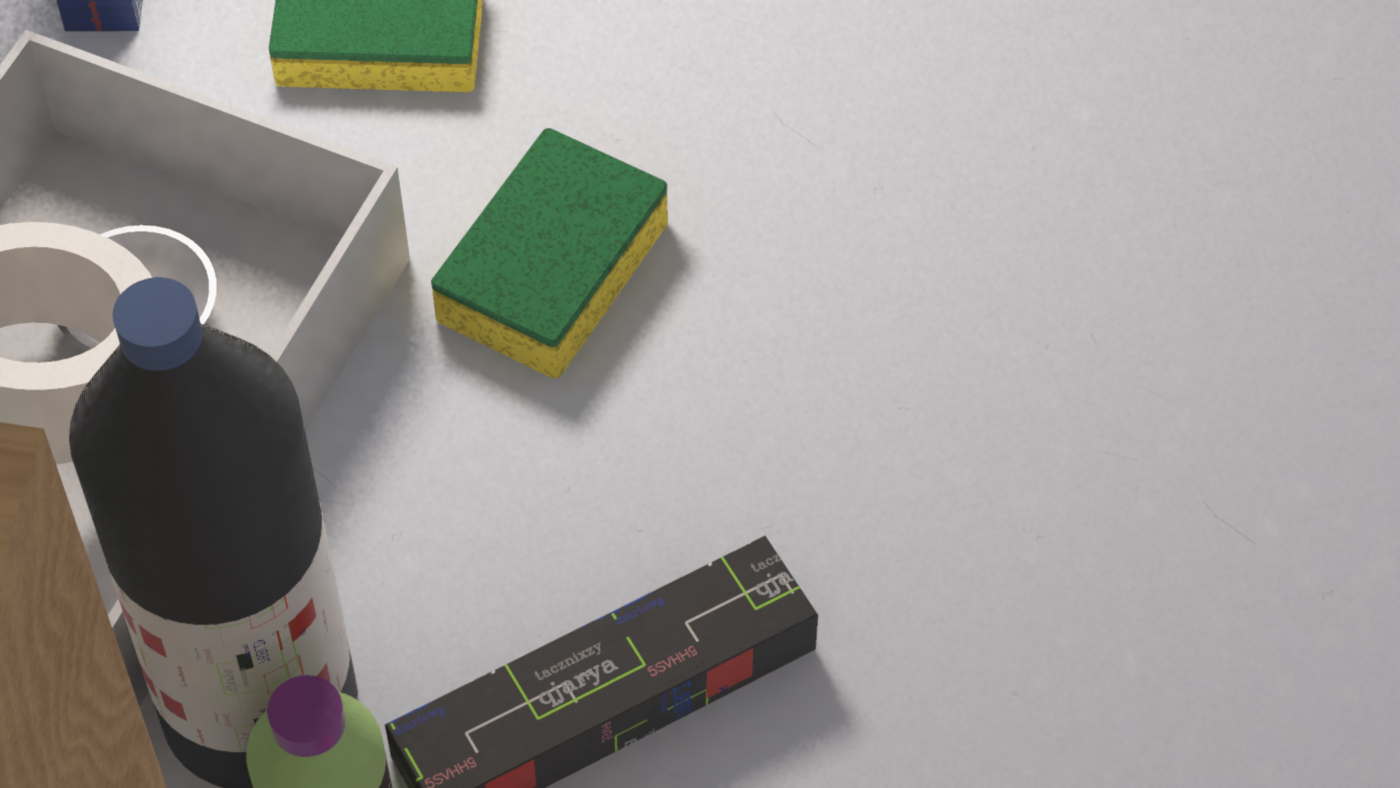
Input: For a 3 cm opening, is the sponge @ 550,252 narrow enough? Write 1 for yes and 0 for no.
Output: 0
Input: Tell me how long the sponge @ 550,252 is, end to end.
Output: 11 cm
Input: Give me the depth of the box @ 611,679.
Output: 132 cm
Input: Where along the depth axis is the bottle @ 316,740, counting from the camera?
Output: 121 cm
Input: In this picture, how far from the camera is the sponge @ 550,252?
Output: 144 cm
Input: What distance is there between the bottle @ 316,740 and the box @ 611,679?
Output: 16 cm
